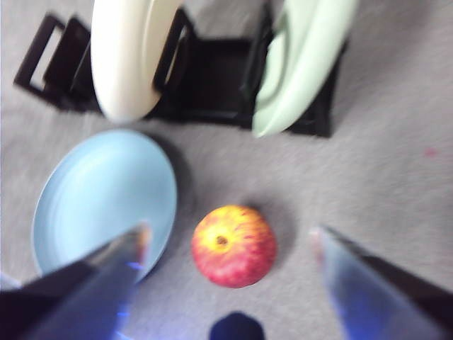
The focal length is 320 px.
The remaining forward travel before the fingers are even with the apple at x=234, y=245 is 101 millimeters.
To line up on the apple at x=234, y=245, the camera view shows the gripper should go down.
